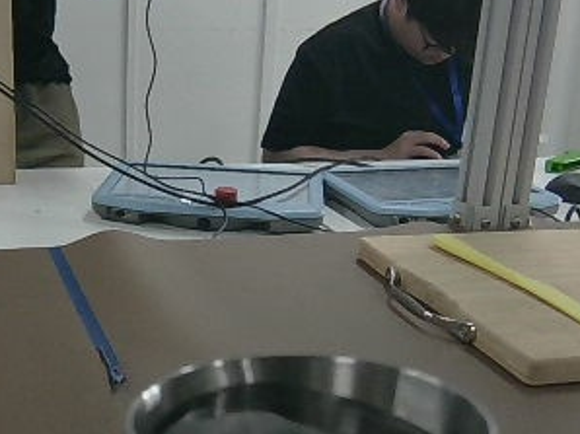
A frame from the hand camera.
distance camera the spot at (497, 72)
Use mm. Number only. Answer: 788
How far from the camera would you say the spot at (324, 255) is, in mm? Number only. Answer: 743
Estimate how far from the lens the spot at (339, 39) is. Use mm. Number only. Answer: 1868
